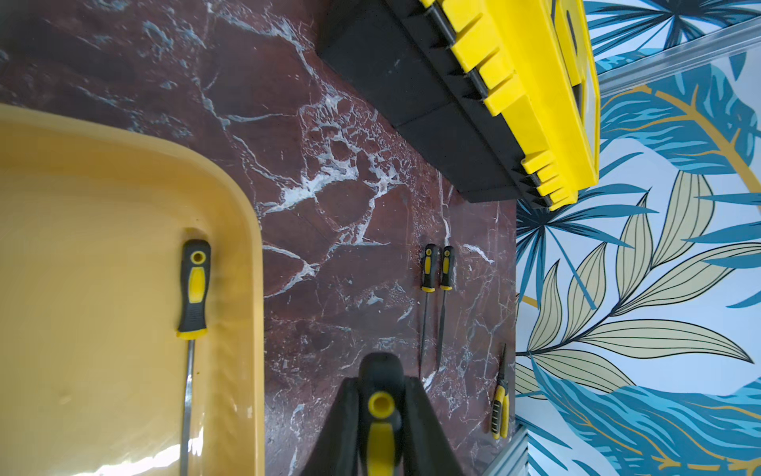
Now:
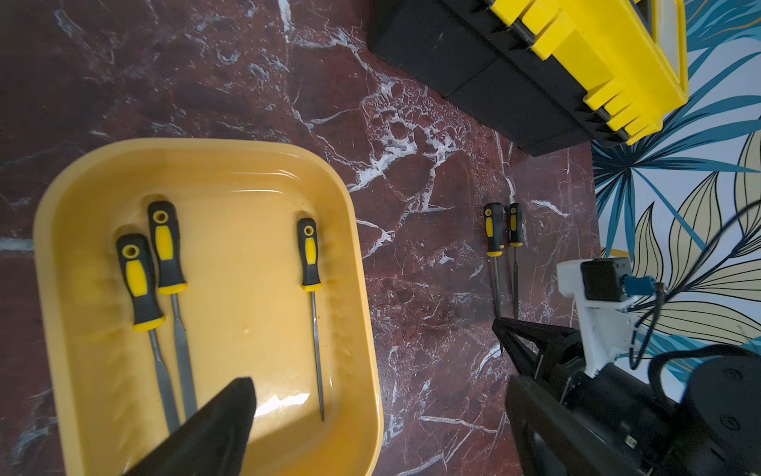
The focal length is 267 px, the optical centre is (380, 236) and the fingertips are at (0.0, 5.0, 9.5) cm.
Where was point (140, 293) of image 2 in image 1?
out of view
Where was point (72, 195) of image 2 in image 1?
out of view
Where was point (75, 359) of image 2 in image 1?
out of view
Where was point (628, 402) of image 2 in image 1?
out of view
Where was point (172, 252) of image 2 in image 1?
out of view
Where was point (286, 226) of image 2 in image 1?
[171, 247]
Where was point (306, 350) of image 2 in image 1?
[170, 422]
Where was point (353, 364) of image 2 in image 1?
[233, 441]
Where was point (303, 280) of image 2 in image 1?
[180, 323]
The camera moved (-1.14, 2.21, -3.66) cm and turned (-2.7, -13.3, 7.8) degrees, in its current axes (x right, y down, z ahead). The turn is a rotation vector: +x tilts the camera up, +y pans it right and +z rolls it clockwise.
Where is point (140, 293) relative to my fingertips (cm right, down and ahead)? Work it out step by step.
Match in image 1: out of view, so can't triangulate
Depth by eye ≈ 17.6 cm
Right of the camera ≈ -15.9 cm
Down from the camera ≈ 3.5 cm
Offset = (right, down, depth) - fingertips = (-15.9, 3.5, 17.6) - (0.0, 5.0, 9.5) = (-15.9, -1.5, 8.1) cm
If I closed now, would that point be between the fingertips? no
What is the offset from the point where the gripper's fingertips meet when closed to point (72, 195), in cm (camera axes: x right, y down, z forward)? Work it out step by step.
Match in image 1: out of view, so can't triangulate
Depth by eye ≈ 13.3 cm
Right of the camera = (x - centre x) * depth / focal length = (72 - 380) * 13.3 / 267 = -15.3 cm
Down from the camera = (y - centre y) * depth / focal length = (195 - 236) * 13.3 / 267 = -2.0 cm
Offset = (right, down, depth) - fingertips = (-15.3, -2.0, 13.3) - (0.0, 5.0, 9.5) = (-15.3, -7.0, 3.8) cm
If I closed now, would that point be between the fingertips? no
